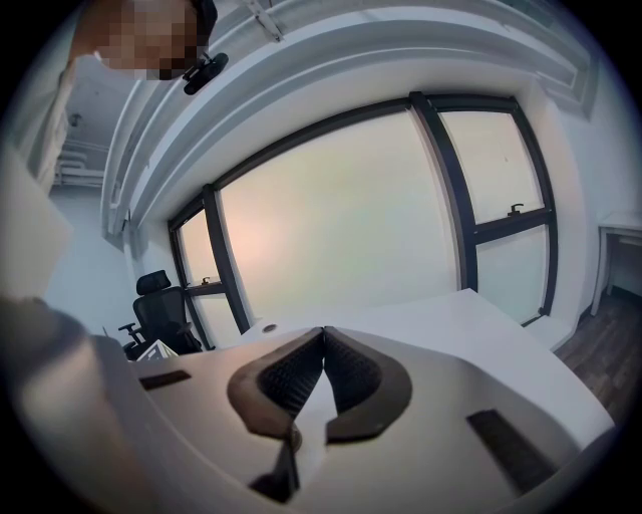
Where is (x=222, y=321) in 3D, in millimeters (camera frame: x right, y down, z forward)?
(-1101, 747, 1419)

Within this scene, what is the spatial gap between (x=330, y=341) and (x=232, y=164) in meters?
1.459

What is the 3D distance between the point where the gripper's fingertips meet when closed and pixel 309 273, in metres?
0.960

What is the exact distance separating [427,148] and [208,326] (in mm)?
2749

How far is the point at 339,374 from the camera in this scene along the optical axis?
85 mm

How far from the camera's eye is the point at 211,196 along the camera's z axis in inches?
47.12

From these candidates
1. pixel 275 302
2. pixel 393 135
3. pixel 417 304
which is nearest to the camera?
pixel 417 304

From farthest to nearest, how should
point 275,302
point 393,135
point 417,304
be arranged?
point 275,302 > point 393,135 > point 417,304

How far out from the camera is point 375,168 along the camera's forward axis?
843mm

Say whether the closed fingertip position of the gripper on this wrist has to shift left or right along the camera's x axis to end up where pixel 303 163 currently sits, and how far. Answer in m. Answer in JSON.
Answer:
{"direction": "left", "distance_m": 0.125}

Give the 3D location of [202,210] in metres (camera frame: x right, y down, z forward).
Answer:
(-1.253, -0.455, 1.315)

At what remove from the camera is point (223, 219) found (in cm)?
124.6

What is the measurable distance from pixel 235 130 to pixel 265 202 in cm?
54.7

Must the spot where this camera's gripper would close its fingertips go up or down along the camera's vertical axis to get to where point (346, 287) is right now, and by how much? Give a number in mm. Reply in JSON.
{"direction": "down", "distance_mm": 172}

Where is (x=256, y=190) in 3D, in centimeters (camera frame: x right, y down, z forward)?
(-52.8, -50.9, 111.1)

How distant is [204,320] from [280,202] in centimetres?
178.4

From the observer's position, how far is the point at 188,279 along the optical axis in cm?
158.5

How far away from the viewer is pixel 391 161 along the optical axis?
31.85 inches

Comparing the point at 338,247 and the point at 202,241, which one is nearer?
the point at 338,247

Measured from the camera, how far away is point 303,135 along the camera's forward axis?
2.951 ft

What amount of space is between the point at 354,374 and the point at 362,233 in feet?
2.954

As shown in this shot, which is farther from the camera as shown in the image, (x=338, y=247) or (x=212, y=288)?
(x=212, y=288)

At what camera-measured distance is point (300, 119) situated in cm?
80.2

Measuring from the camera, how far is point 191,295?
1547mm

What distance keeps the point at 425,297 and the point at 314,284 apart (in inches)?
29.59

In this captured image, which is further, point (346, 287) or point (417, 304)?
point (346, 287)

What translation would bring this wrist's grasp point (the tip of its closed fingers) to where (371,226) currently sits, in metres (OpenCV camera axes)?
(0.309, -0.222, 0.793)
